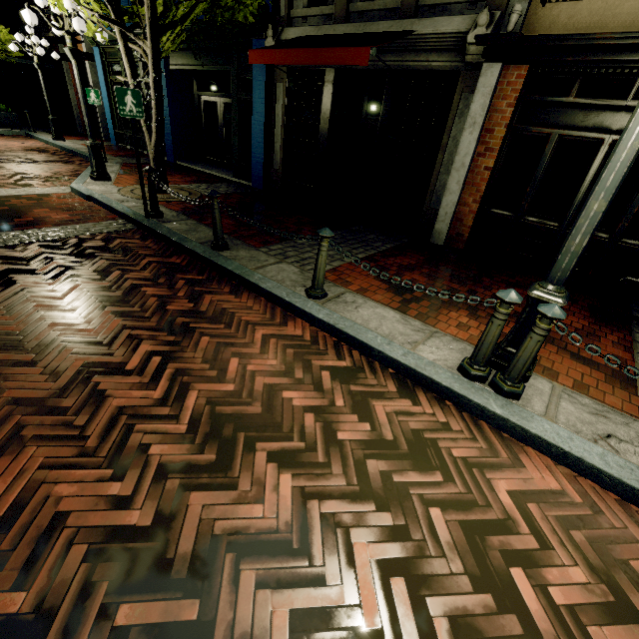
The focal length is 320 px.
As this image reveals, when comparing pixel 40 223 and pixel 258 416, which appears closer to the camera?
pixel 258 416

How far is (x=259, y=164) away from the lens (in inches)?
368

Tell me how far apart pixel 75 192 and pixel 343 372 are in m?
7.84

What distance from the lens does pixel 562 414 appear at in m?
2.70

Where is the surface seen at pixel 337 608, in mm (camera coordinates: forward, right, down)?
(1548, 89, 1400)

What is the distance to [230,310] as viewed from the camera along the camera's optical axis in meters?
3.78

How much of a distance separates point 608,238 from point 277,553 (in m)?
6.77

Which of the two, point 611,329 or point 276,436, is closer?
point 276,436

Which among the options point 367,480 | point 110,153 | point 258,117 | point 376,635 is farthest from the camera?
point 110,153

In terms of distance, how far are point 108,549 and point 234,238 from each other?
4718 millimetres

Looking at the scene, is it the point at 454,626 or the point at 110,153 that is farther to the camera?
the point at 110,153

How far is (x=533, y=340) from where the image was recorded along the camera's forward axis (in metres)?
2.56

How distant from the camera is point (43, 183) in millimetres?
7789

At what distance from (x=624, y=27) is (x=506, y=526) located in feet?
22.7

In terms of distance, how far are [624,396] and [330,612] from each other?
3309 millimetres

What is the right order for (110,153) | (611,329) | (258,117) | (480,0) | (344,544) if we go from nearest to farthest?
(344,544) < (611,329) < (480,0) < (258,117) < (110,153)

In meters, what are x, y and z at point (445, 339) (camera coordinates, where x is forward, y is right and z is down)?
(3.50, 1.39, 0.22)

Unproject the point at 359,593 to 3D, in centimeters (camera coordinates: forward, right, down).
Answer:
(161, 20, 138)

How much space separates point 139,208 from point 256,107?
4.64 metres

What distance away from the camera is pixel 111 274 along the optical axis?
420 cm

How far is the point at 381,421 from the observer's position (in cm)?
258

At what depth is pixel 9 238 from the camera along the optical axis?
15.6ft

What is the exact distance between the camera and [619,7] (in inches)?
181
